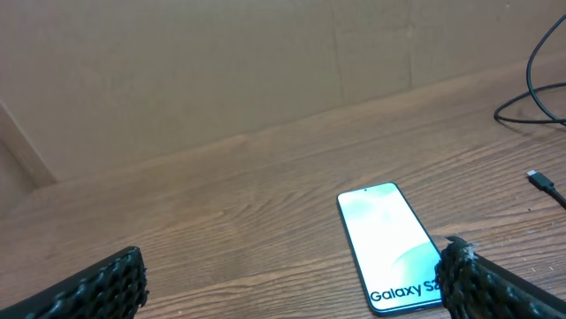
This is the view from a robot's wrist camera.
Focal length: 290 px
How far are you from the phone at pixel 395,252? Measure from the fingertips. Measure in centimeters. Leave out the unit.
21.6

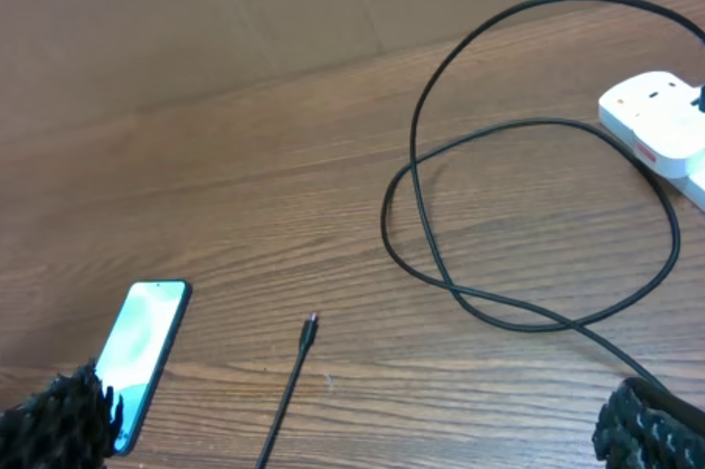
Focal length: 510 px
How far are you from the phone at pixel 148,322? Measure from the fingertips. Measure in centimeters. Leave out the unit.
44.4

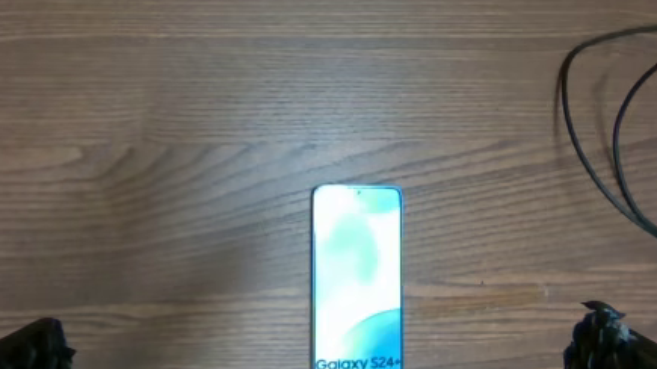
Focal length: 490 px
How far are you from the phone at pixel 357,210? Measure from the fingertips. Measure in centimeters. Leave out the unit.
31.5

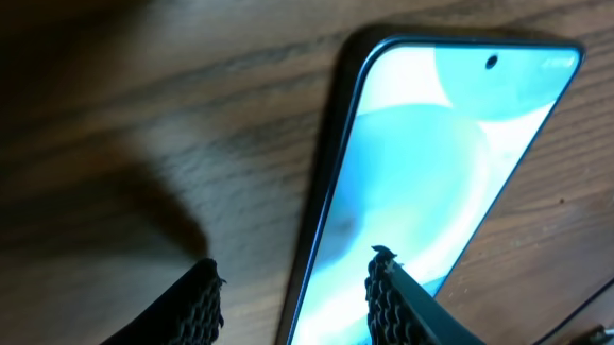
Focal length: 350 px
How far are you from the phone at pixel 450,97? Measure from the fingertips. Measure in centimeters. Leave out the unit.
6.6

